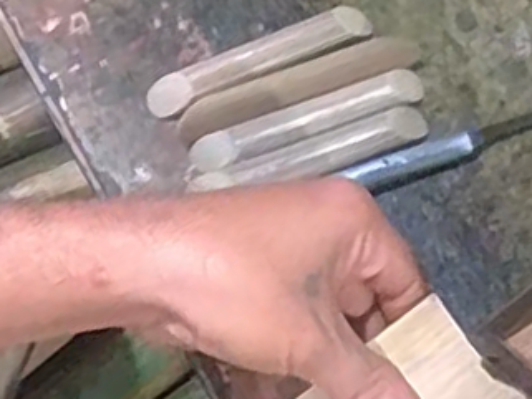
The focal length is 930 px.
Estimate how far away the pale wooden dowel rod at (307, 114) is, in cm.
44.7
